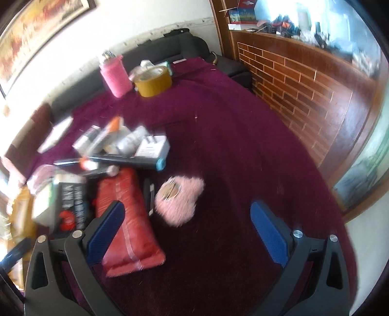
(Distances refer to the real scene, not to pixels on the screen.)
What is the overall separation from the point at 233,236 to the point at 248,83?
1129 mm

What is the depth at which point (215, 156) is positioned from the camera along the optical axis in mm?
208

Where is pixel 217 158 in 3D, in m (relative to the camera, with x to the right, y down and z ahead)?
(0.042, -0.001, 0.204)

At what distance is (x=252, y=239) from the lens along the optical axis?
12.9 cm

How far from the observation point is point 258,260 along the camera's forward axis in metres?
0.113

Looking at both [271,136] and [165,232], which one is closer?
[165,232]

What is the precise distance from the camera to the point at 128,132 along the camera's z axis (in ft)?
0.803

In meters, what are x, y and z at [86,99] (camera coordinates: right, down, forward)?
(-1.028, -0.621, 1.180)

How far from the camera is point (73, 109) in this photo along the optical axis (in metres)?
1.190

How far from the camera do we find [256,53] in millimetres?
720

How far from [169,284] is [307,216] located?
0.170 m

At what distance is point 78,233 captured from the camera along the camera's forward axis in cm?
6.0

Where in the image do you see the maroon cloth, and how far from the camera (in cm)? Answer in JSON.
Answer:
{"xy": [243, 158], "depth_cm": 19.4}

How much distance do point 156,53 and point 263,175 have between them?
1461 mm

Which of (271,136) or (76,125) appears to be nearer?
(271,136)

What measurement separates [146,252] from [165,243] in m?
0.031

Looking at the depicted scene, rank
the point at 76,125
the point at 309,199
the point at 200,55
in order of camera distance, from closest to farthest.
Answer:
the point at 309,199, the point at 76,125, the point at 200,55

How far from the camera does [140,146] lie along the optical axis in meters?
0.226
